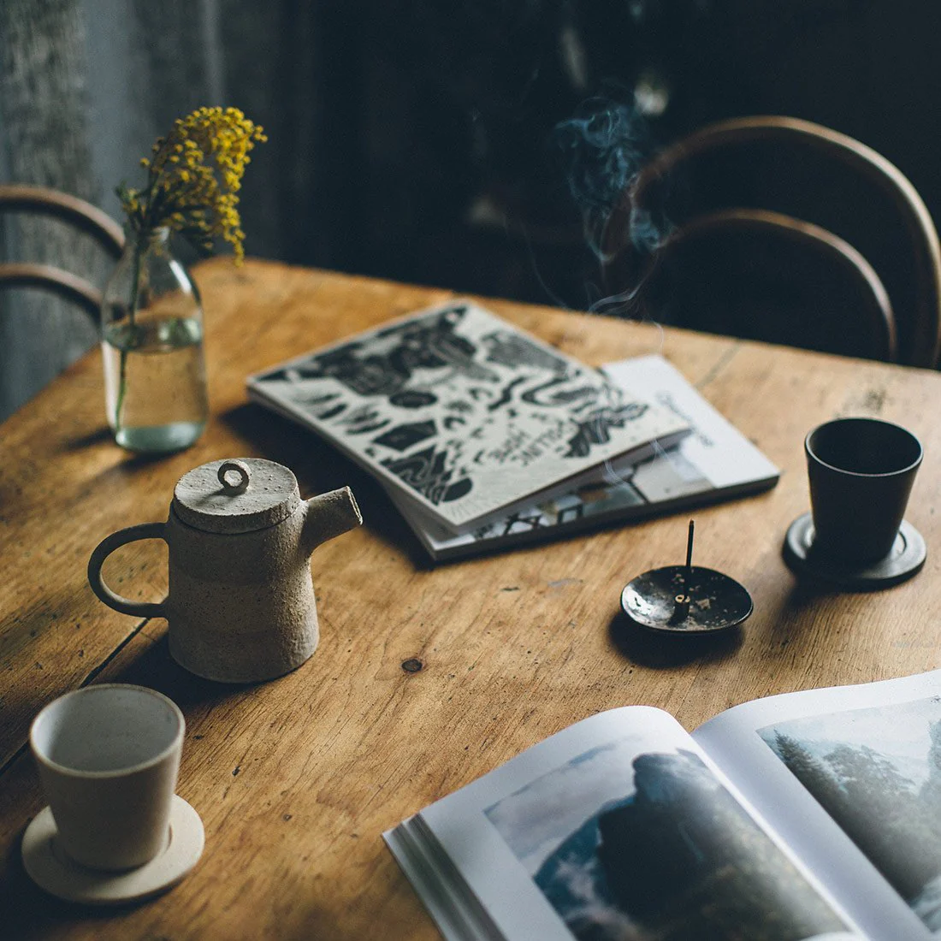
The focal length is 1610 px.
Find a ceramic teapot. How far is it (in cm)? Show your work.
Location: (237, 568)
Opposite edges: (190, 670), (284, 467)
Apparent size = sqrt((284 - 190)**2 + (670 - 467)**2) = 224 px
Actual size ~ 12.7 cm
Depth = focal length * actual size / apparent size = 1610 * 12.7 / 224 = 91.3 cm
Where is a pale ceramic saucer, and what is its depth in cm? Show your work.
Location: (112, 883)
Opposite edges: (27, 872), (200, 855)
Apparent size = sqrt((200 - 27)**2 + (872 - 855)**2) = 174 px
Actual size ~ 8.8 cm
Depth = focal length * actual size / apparent size = 1610 * 8.8 / 174 = 81.4 cm
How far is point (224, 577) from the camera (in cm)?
90.3
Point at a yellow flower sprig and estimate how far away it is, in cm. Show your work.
Location: (197, 179)
Opposite edges: (148, 233), (238, 109)
Apparent size = sqrt((238 - 148)**2 + (233 - 109)**2) = 153 px
Actual size ~ 10.0 cm
Depth = focal length * actual size / apparent size = 1610 * 10.0 / 153 = 105.2 cm
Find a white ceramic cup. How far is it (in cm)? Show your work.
Location: (110, 772)
Opposite edges: (106, 685), (114, 869)
Apparent size = sqrt((114 - 106)**2 + (869 - 685)**2) = 184 px
Actual size ~ 9.2 cm
Depth = focal length * actual size / apparent size = 1610 * 9.2 / 184 = 80.5 cm
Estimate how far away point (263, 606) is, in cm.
91.8
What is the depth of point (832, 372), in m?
1.282
